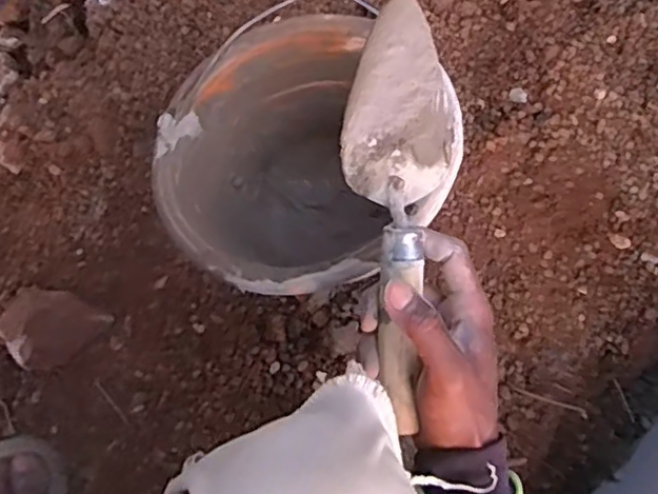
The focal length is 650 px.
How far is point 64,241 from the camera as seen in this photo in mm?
763

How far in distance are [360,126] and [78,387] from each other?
0.464 meters

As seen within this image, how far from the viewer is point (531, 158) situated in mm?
676

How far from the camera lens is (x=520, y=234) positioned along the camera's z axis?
0.657 meters

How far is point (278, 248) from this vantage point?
66.5cm

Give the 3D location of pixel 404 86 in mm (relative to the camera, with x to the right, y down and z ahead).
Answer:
(53, -110, 438)

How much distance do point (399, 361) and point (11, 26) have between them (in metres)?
0.742

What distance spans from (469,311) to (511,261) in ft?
0.861

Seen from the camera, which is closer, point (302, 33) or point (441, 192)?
point (441, 192)

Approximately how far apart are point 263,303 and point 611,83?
44.3 cm

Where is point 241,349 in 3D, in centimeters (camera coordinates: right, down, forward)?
(-8.7, 10.4, 69.1)

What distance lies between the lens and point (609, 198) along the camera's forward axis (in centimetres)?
65.1

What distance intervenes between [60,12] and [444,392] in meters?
0.691

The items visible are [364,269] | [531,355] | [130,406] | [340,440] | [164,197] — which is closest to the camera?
[340,440]

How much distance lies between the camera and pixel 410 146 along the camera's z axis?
44.6cm

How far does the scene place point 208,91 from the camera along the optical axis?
0.594 meters

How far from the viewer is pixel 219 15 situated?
75.3 centimetres

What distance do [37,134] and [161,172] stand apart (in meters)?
0.299

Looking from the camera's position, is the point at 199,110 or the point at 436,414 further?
the point at 199,110

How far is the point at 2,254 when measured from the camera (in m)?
0.776

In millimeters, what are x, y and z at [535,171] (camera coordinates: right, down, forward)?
(221, -81, 673)

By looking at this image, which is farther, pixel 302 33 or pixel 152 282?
pixel 152 282

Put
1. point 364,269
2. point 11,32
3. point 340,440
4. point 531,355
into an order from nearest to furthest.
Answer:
1. point 340,440
2. point 364,269
3. point 531,355
4. point 11,32
